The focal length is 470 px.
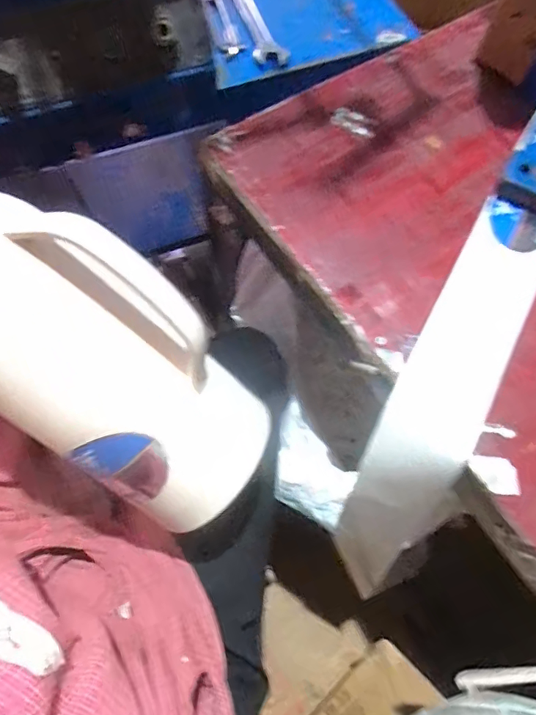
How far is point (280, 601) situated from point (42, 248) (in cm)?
73.0

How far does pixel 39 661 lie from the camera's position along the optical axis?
0.711 feet

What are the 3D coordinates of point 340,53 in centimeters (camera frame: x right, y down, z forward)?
(9.0, -38.2, 58.7)

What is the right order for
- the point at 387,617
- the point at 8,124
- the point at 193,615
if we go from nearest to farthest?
the point at 193,615, the point at 8,124, the point at 387,617

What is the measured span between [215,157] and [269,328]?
9.27 inches

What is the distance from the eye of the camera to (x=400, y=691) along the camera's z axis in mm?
618

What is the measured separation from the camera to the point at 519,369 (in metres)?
0.424

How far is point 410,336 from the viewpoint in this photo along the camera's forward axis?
431 mm

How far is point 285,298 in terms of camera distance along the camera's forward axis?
2.015 ft

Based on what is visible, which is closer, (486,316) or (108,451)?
(108,451)

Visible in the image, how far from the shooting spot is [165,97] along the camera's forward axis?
0.547 meters

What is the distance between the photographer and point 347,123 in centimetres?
52.4

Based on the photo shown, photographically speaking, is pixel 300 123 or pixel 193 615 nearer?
pixel 193 615

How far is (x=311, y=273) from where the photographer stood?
1.471ft

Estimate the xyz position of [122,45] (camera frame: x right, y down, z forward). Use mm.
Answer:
(-163, -347, 506)

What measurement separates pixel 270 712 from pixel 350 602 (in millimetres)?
245

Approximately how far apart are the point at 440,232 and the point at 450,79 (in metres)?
0.223

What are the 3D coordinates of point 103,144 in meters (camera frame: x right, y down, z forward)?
(-0.205, -0.264, 0.567)

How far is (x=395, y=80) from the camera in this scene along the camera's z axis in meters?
0.552

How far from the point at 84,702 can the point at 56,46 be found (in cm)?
57.1

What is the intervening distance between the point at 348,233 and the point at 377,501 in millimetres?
263

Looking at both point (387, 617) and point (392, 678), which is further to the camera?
point (387, 617)

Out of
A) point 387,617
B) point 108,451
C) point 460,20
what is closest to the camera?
point 108,451
